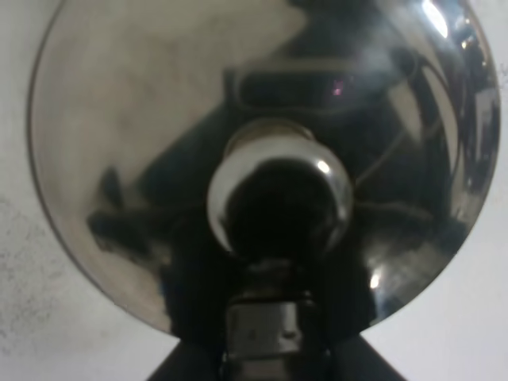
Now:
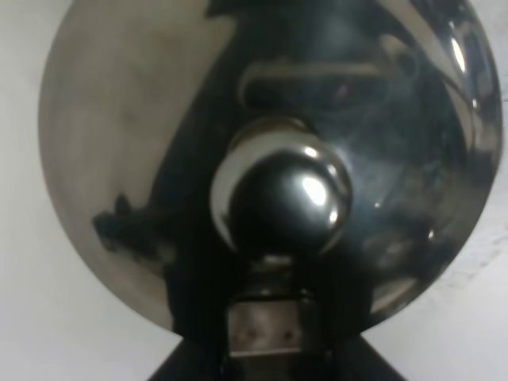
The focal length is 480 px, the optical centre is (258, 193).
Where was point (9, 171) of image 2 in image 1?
out of view
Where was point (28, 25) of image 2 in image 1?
out of view
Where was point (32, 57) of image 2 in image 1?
out of view
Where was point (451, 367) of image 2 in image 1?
out of view
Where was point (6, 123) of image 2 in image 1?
out of view
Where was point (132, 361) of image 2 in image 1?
out of view
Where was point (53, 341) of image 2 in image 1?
out of view
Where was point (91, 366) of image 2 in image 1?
out of view
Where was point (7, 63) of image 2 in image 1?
out of view
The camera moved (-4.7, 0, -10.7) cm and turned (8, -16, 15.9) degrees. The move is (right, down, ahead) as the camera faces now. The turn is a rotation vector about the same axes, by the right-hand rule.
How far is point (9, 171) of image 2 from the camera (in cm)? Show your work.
Same point in image 1: out of view, so can't triangulate
Depth ≈ 30.5 cm
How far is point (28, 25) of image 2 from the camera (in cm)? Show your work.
Same point in image 1: out of view, so can't triangulate
Depth ≈ 27.5 cm
